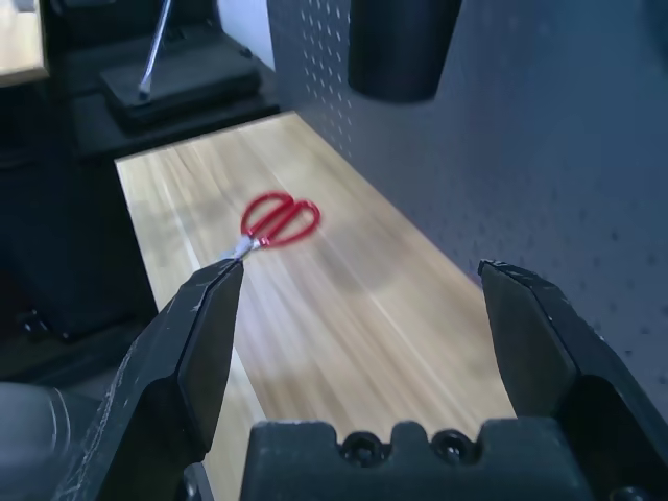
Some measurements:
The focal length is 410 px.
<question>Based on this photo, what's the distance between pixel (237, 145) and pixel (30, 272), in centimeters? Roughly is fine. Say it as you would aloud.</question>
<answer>Sixty-two centimetres</answer>
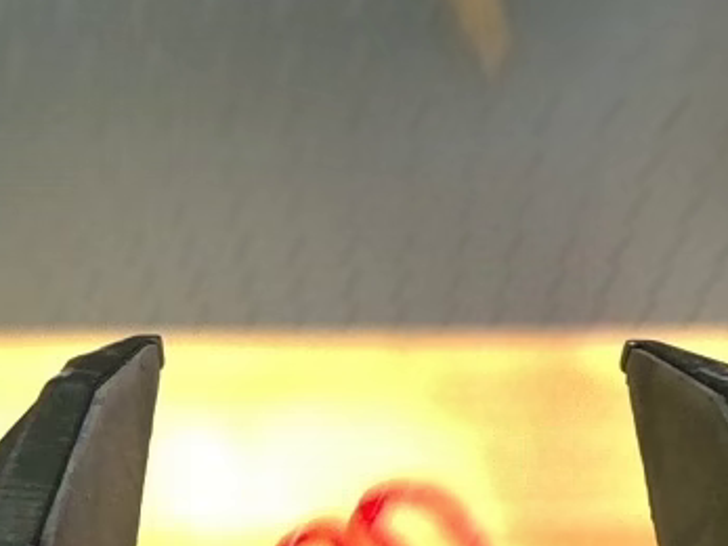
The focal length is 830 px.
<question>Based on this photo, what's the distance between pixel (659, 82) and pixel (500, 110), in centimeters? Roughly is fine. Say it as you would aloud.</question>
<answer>Six centimetres</answer>
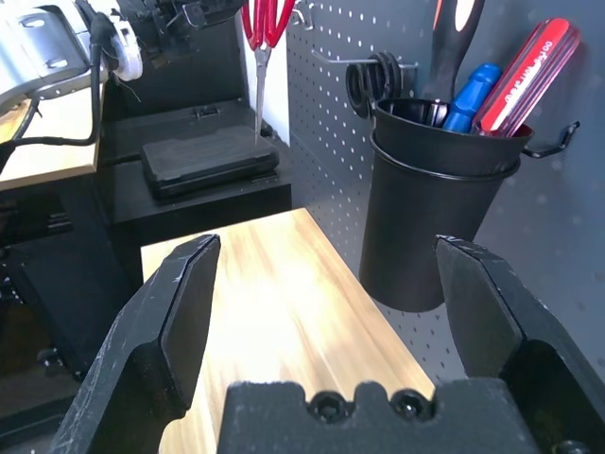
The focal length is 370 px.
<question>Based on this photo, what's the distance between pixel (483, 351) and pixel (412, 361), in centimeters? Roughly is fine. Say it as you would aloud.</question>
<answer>Thirty-eight centimetres</answer>
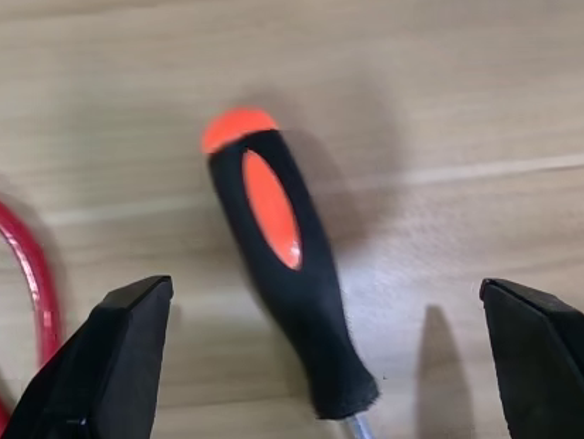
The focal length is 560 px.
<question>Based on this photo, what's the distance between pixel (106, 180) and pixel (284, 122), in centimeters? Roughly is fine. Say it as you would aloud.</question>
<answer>Six centimetres</answer>
